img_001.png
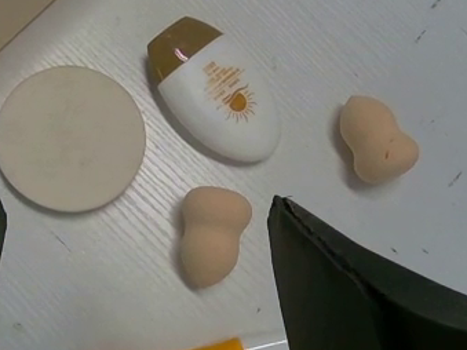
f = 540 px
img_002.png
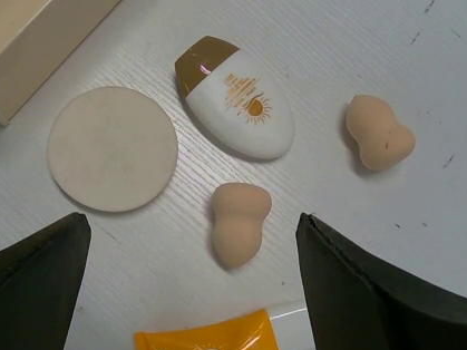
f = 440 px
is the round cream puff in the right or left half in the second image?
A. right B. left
B
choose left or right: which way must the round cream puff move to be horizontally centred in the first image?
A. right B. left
A
